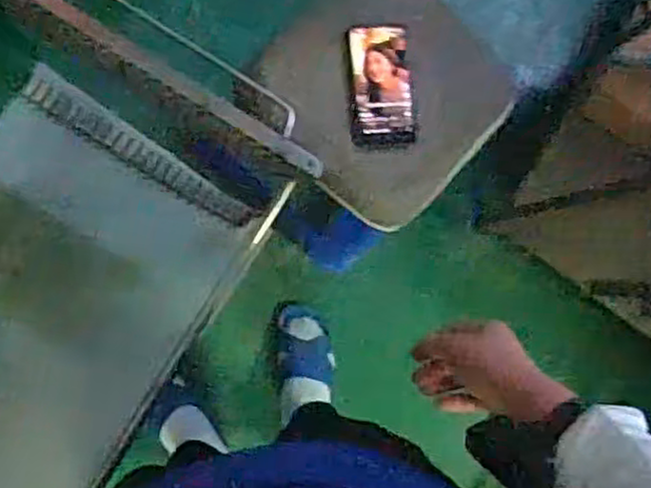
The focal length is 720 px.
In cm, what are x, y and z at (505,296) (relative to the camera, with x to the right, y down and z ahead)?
(35.4, 9.9, 147.9)

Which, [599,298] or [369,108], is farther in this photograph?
[599,298]

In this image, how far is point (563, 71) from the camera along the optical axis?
141.2cm

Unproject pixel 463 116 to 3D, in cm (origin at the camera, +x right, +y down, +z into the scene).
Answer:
(18.1, -17.2, 97.1)

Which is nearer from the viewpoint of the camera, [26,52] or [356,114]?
[26,52]

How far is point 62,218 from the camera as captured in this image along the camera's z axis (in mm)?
844

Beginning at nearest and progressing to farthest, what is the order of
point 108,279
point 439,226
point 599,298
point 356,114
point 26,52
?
point 26,52 → point 108,279 → point 356,114 → point 599,298 → point 439,226

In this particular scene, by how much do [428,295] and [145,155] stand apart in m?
0.794

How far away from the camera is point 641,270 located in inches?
48.32

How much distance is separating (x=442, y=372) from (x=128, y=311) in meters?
0.397

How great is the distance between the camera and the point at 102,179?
2.766 ft

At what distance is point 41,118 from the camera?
2.660 ft

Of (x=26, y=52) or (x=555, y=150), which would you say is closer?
(x=26, y=52)

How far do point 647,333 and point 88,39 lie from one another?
958 mm

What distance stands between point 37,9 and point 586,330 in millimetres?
1079

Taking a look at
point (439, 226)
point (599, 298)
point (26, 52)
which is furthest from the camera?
point (439, 226)

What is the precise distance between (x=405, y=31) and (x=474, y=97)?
12.7 centimetres

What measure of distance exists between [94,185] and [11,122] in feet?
0.390

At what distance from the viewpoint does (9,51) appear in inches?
30.64

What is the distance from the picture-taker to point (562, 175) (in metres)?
1.346

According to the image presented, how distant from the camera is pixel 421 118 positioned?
96.7 cm

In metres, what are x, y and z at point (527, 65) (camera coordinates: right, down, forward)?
(0.402, -0.362, 1.466)

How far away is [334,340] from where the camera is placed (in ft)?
4.535
